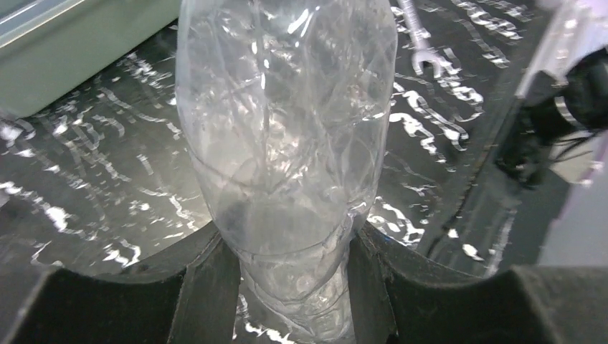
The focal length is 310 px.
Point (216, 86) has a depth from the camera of 8.2 cm.
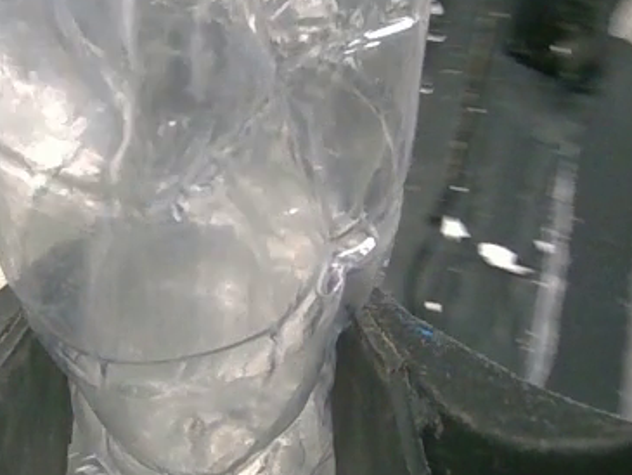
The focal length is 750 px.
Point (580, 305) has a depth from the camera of 44.4 cm.
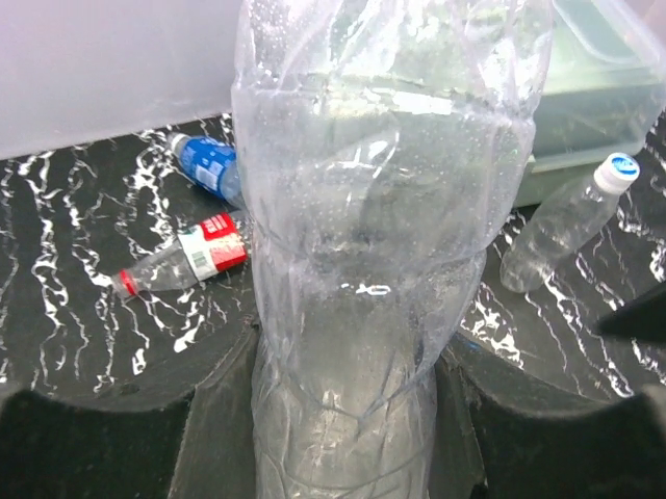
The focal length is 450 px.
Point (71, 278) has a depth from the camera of 54.8 cm.
